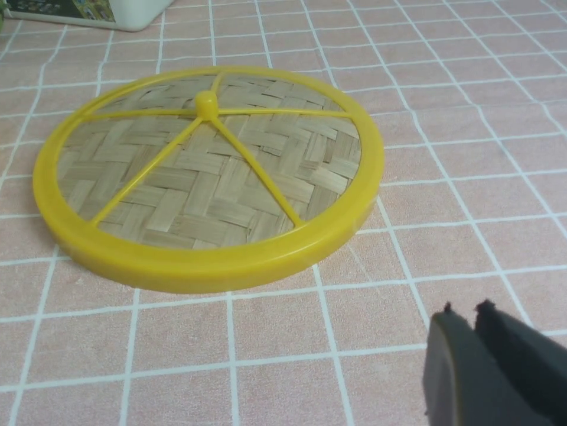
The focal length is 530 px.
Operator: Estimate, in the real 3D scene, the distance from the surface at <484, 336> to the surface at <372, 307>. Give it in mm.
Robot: Approximately 175 mm
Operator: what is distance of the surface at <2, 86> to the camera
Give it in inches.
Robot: Approximately 17.5 in
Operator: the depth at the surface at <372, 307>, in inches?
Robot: Approximately 10.7 in
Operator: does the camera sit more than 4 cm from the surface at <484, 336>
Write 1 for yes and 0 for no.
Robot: 1
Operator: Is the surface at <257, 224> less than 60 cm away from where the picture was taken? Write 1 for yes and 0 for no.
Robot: 1
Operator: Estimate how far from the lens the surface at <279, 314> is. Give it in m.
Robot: Approximately 0.269 m
